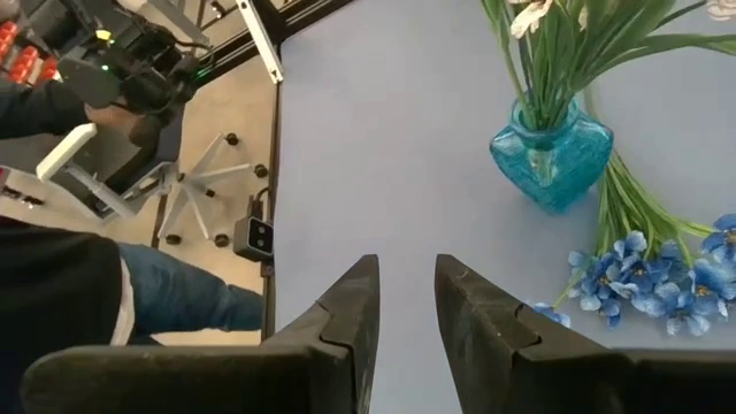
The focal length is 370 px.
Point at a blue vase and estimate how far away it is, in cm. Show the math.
Pixel: (553, 161)
Opposite edges: (518, 187), (581, 111)
Size in the image = √((581 - 518)² + (187 - 111)²) = 99 px
Actual size ≈ 7.4 cm
Distance from the camera = focal length × actual size / size in the image = 370 × 7.4 / 99 = 27.7 cm
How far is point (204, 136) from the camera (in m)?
2.329
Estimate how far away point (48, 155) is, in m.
1.230
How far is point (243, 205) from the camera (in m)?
1.893
